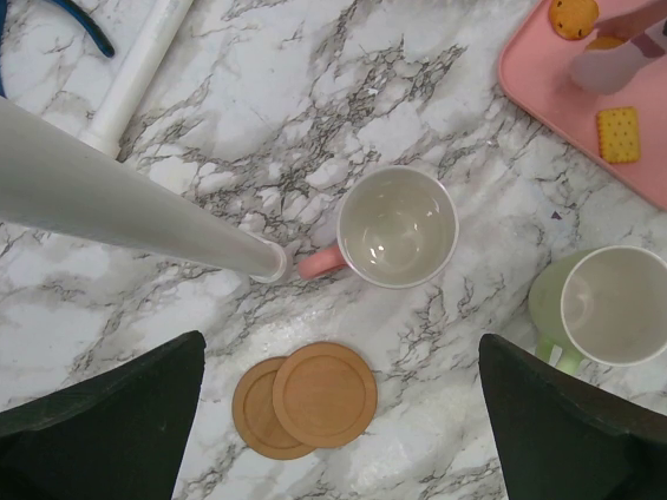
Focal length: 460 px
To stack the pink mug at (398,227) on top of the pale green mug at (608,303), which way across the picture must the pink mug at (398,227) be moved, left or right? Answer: right
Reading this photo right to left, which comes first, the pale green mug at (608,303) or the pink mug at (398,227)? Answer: the pale green mug
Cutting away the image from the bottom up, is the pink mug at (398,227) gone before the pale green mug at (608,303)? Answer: no
